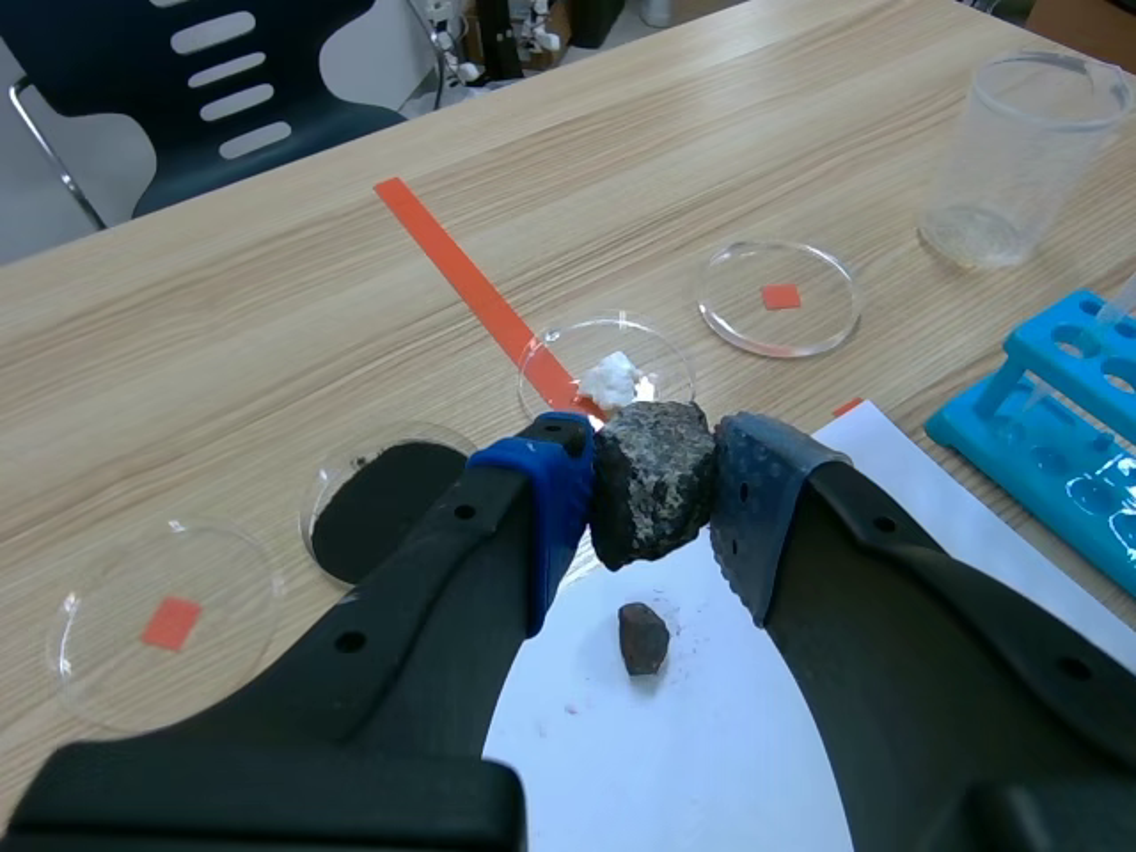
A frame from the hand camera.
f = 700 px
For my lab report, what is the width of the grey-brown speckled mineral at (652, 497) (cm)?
Roughly 2.4 cm.

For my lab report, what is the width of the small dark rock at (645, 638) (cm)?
Roughly 1.8 cm.

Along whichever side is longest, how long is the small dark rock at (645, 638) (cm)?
That's around 2.6 cm.

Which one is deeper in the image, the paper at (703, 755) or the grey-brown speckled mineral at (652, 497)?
The paper is farther.

